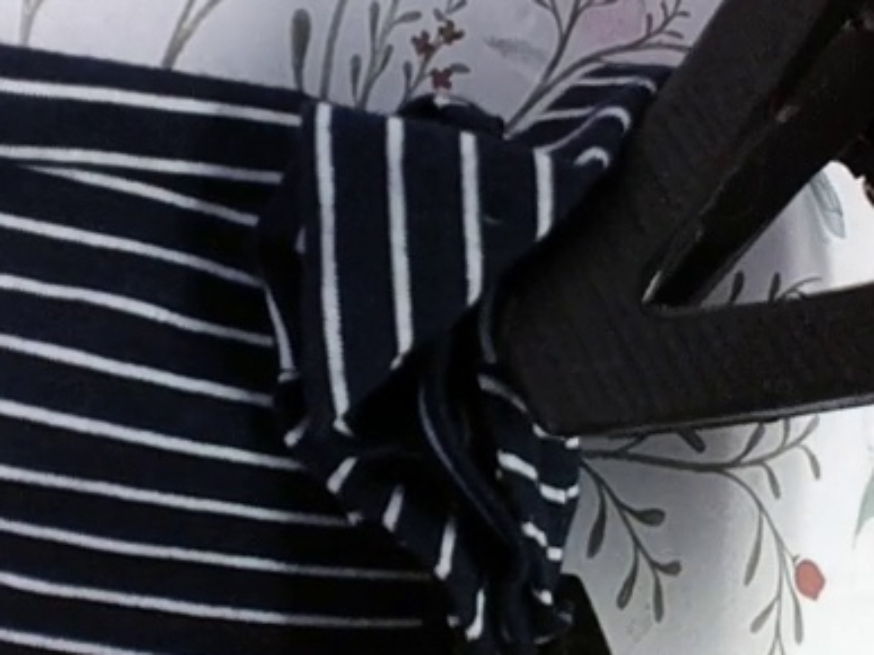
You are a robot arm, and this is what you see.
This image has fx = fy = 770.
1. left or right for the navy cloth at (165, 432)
left
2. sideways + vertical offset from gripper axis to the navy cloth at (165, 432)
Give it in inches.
left 1.7; up 1.0
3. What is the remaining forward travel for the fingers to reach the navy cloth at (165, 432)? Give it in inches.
0.2
